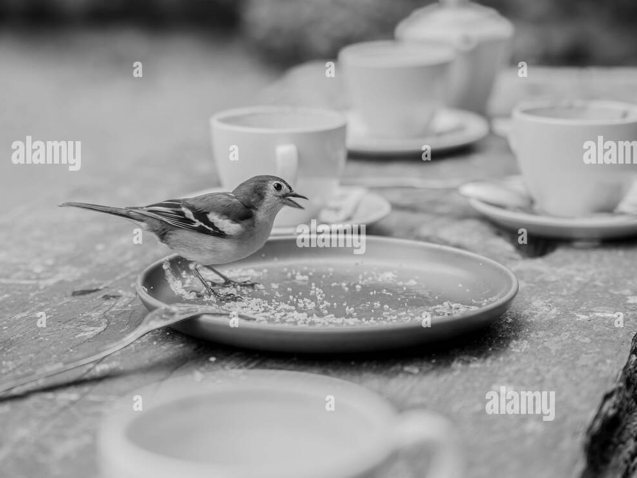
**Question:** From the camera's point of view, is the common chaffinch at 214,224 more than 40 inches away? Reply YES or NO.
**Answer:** NO

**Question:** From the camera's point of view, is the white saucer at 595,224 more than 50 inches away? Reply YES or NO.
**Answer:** NO

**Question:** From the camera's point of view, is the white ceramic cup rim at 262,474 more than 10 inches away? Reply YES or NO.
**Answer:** YES

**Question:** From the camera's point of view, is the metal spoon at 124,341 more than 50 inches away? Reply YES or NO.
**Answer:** NO

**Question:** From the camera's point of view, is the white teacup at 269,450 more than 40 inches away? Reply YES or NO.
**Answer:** NO

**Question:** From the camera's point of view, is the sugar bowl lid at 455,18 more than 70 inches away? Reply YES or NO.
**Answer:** NO

